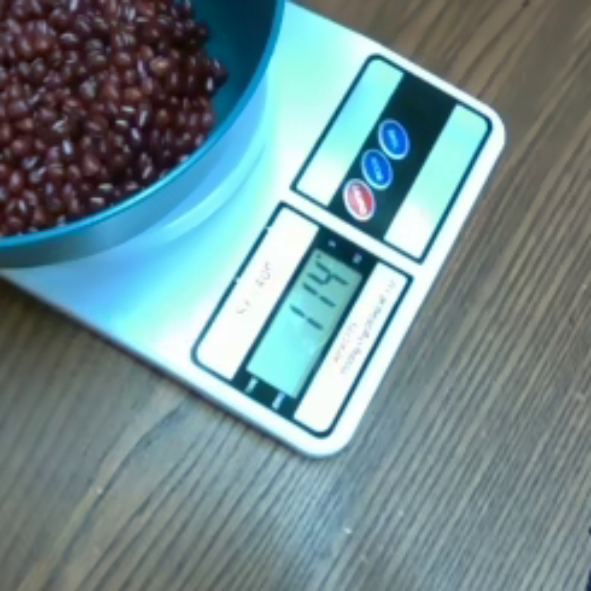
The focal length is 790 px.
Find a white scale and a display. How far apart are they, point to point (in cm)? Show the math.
White scale: at (261, 295), depth ≈ 27.7 cm
Display: at (326, 285), depth ≈ 28.0 cm
Offset in the image plane ≈ 2.4 cm
Depth offset = 28.0 - 27.7 = 0.3 cm
Straight-line distance = sqrt(offset in the image plane^2 + depth offset^2) = sqrt(2.4^2 + 0.3^2) = 2.4 cm
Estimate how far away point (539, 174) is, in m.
0.31
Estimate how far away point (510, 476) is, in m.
0.28
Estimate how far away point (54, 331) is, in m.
0.29
